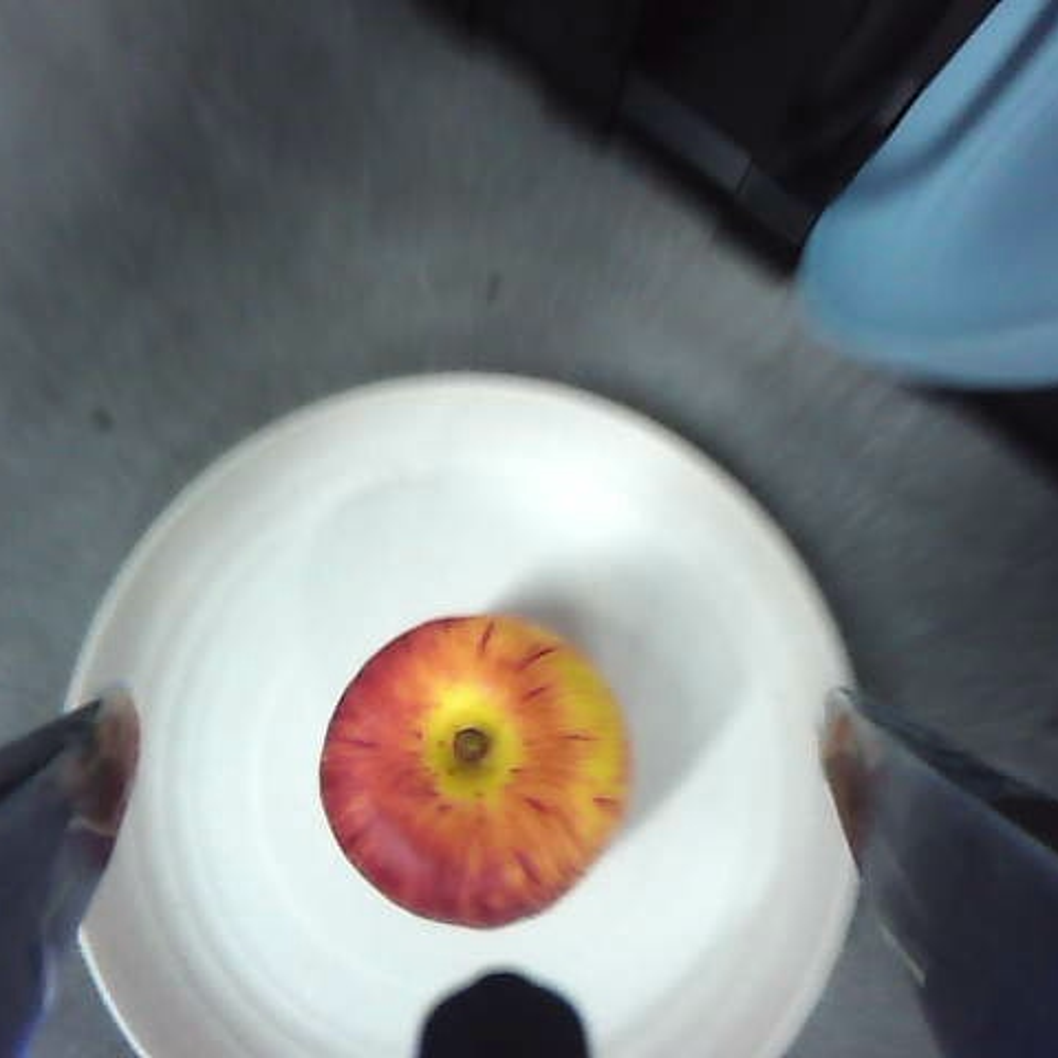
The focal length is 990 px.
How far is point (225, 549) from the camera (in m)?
0.272
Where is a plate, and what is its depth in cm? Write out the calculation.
Location: (428, 508)
Opposite edges: (461, 375), (461, 984)
Size in the image = 984 − 375 = 609 px
Actual size ≈ 16.1 cm
Depth = focal length × actual size ÷ size in the image = 990 × 16.1 ÷ 609 = 26.2 cm
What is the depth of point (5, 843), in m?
0.098
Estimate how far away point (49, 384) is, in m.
0.302
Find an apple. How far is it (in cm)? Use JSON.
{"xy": [470, 763], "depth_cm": 20.4}
